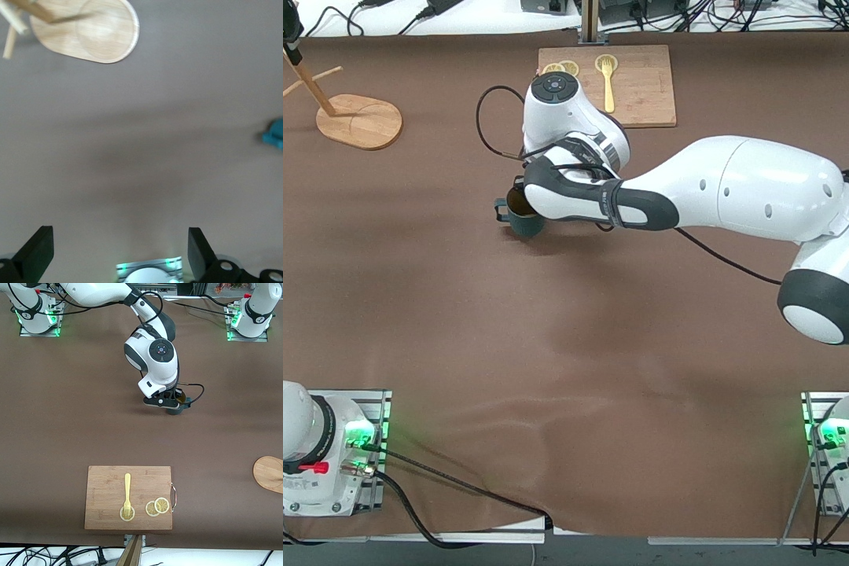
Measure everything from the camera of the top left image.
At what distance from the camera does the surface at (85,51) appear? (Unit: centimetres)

48.0cm from the camera.

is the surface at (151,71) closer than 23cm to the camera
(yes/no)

No.

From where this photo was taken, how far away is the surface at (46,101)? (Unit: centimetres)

Maybe 51.1cm.

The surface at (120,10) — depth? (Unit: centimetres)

I'd say 45.6cm.

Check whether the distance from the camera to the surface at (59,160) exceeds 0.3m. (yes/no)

Yes.

